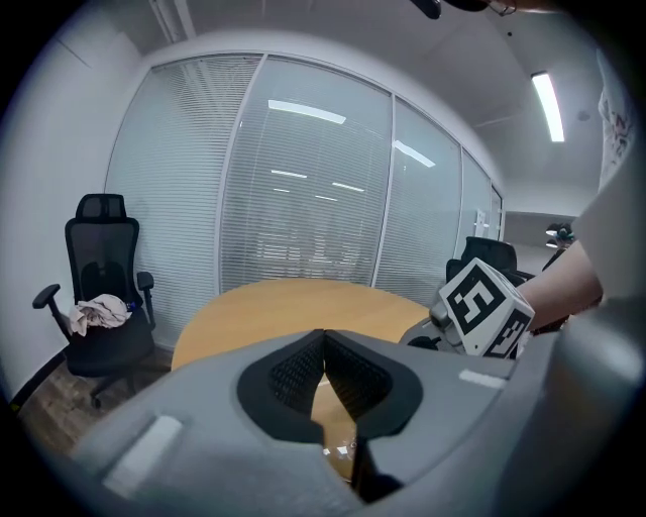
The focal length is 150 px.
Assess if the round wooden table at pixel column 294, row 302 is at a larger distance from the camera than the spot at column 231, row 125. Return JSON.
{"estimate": false}
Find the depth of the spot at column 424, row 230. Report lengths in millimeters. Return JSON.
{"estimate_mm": 1245}
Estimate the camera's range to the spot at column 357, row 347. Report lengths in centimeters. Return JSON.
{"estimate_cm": 7.9}
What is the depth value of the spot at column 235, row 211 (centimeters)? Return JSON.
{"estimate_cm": 84.3}
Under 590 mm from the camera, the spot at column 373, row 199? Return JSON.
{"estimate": false}
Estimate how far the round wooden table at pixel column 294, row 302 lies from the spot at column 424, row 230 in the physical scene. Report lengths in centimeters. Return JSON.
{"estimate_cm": 130.7}
